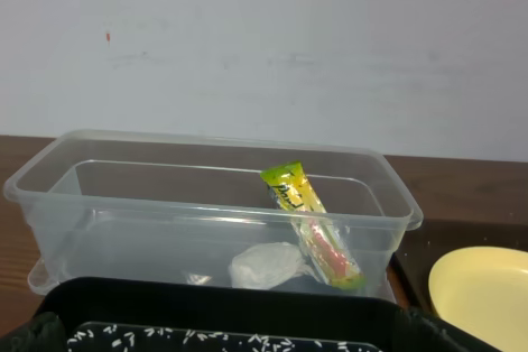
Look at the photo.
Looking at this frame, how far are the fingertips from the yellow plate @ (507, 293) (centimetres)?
roughly 35.6 cm
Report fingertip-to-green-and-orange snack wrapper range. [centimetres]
roughly 26.1 cm
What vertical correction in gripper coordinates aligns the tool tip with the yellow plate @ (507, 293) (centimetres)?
down by 15.2 cm
